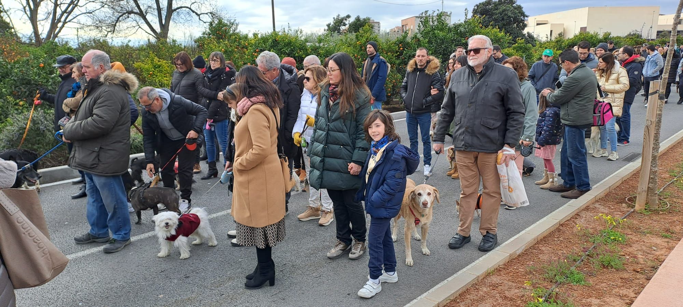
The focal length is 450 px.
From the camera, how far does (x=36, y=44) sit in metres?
20.4

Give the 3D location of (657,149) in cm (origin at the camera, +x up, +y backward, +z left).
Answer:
(5, -545, -383)

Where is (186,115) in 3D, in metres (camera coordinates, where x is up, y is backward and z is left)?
(0.50, -5.89, 2.03)

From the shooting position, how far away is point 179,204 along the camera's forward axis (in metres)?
5.82

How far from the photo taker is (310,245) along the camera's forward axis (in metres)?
5.04

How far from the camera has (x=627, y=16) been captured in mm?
79312

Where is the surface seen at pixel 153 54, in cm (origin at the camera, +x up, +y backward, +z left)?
(360, -1636, 683)

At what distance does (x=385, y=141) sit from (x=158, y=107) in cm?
318

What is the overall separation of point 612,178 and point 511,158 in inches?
121

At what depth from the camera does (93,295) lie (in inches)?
160

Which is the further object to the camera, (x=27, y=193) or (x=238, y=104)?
(x=238, y=104)

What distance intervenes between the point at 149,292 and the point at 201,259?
0.73 meters

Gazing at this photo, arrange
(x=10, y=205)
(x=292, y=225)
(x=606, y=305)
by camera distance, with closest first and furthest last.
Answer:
(x=10, y=205) → (x=606, y=305) → (x=292, y=225)

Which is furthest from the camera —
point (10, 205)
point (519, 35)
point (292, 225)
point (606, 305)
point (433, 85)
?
point (519, 35)

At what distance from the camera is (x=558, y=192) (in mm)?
6629

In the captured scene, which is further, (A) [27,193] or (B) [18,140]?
(B) [18,140]

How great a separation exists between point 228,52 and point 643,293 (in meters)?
12.2

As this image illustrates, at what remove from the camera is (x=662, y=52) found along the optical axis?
18.7 metres

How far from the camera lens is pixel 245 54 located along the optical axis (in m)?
13.3

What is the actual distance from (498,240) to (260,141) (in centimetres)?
298

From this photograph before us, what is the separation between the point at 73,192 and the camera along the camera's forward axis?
709 cm

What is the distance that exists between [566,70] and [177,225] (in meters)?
5.34

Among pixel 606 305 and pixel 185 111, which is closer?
pixel 606 305
